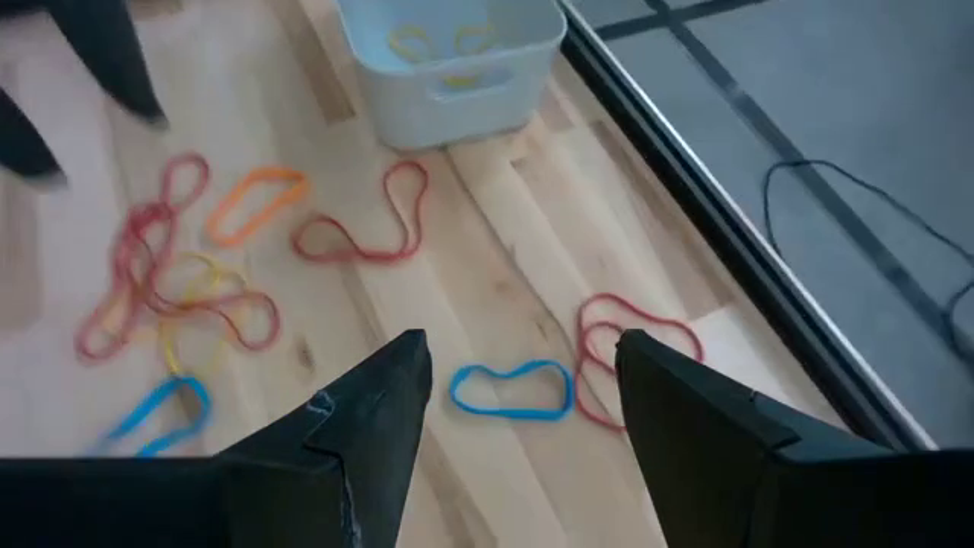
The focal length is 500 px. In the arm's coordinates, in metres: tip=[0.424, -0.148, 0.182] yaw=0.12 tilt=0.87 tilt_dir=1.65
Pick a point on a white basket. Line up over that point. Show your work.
White basket: at (431, 111)
Where the gripper would land: (486, 470)
Error right in the image: about -0.039 m
Error up in the image: about 0.216 m
Image right, in the arm's axes = (cos(yaw), sin(yaw)) = (cos(0.12), sin(0.12)) = (0.993, 0.120)
Image up, in the arm's axes = (-sin(yaw), cos(yaw)) = (-0.120, 0.993)
Move = error right * image right + error up * image up = -0.039 * (0.993, 0.120) + 0.216 * (-0.120, 0.993) = (-0.065, 0.210) m
Target = tip + move = (0.424, -0.148) + (-0.065, 0.210) = (0.359, 0.062) m
Distance to move = sqrt((-0.065)^2 + 0.210^2) = 0.220 m
Already lined up (within 0.02 m)? 0.220 >= 0.02, so no
